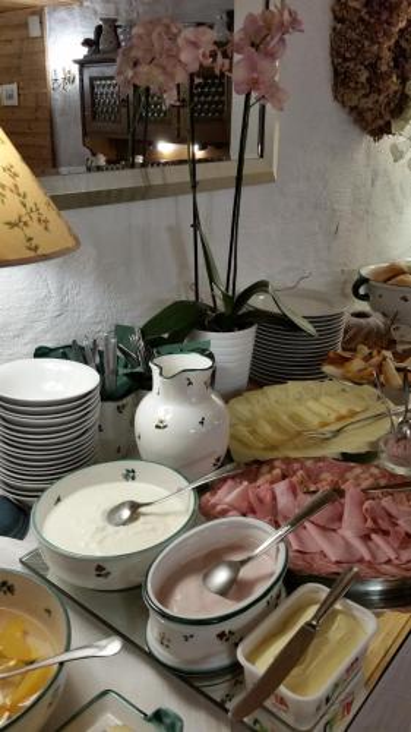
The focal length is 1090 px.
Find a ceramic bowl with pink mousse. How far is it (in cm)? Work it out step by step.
Location: (202, 611)
Opposite edges: (163, 662), (261, 521)
Apparent size = sqrt((261 - 163)**2 + (662 - 521)**2) = 172 px
Physical size ~ 19.5 cm
Depth = focal length * physical size / apparent size = 1090 * 19.5 / 172 = 123.6 cm
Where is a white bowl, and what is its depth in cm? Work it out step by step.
Location: (110, 564)
Opposite edges: (54, 573), (170, 469)
Apparent size = sqrt((170 - 54)**2 + (573 - 469)**2) = 156 px
Physical size ~ 18.6 cm
Depth = focal length * physical size / apparent size = 1090 * 18.6 / 156 = 130.0 cm
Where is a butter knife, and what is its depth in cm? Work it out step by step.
Location: (291, 650)
Opposite edges: (237, 721), (356, 568)
Apparent size = sqrt((356 - 237)**2 + (721 - 568)**2) = 194 px
Physical size ~ 20.3 cm
Depth = focal length * physical size / apparent size = 1090 * 20.3 / 194 = 114.1 cm
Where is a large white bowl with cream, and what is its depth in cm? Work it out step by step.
Location: (92, 532)
Opposite edges: (40, 549), (192, 491)
Apparent size = sqrt((192 - 40)**2 + (549 - 491)**2) = 163 px
Physical size ~ 20.5 cm
Depth = focal length * physical size / apparent size = 1090 * 20.5 / 163 = 137.1 cm
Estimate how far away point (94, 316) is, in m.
1.885
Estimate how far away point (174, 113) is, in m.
1.831
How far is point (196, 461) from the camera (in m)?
1.532
